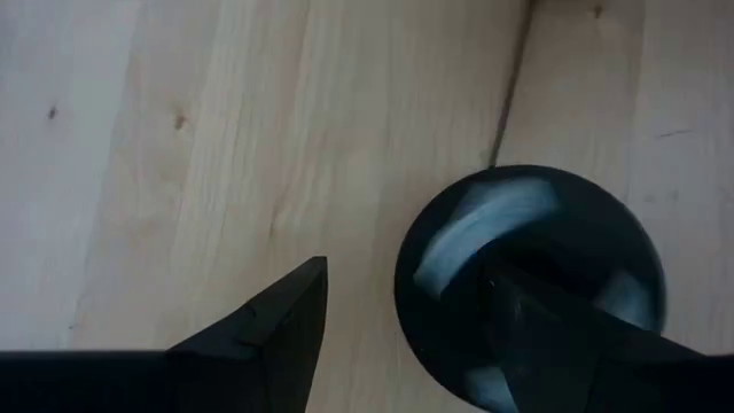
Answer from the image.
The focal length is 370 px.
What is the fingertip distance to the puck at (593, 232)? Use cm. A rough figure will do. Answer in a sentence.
Measured at the fingertips, my distance to the puck at (593, 232) is 6 centimeters.
